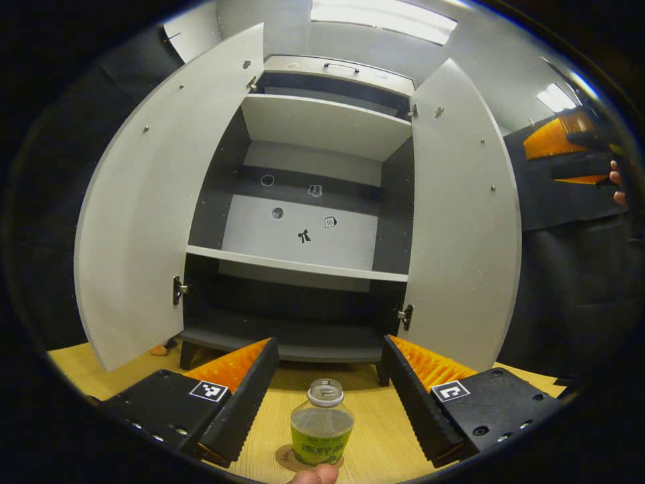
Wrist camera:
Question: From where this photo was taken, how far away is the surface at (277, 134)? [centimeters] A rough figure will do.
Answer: 59

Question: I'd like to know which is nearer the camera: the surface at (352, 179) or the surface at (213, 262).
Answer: surface at (213, 262)

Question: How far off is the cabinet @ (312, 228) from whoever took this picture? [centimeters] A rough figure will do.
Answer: 65

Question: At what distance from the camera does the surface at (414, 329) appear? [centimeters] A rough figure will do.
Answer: 34

